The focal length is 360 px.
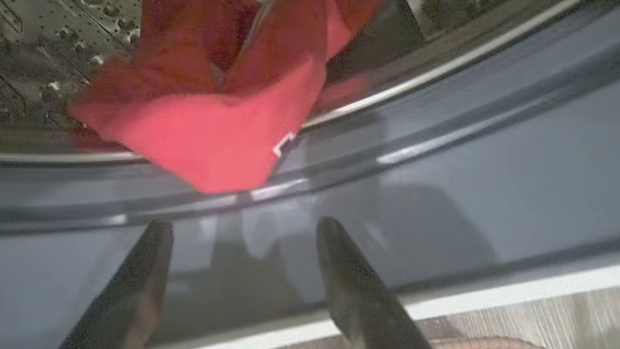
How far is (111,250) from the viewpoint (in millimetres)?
156

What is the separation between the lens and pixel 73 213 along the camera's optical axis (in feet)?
0.519

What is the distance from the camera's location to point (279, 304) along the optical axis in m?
0.146

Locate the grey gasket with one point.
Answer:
(523, 113)

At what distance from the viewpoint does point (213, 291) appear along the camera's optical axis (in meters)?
0.148

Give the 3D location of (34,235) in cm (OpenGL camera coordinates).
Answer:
(-12.7, -2.7, -15.0)

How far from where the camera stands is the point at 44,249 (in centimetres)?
14.7

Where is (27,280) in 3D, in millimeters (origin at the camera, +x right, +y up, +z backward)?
(-123, -46, -139)

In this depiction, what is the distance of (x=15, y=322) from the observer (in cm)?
13.0

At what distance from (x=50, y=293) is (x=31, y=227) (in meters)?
0.034

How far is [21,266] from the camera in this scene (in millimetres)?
140

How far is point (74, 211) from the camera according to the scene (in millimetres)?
158
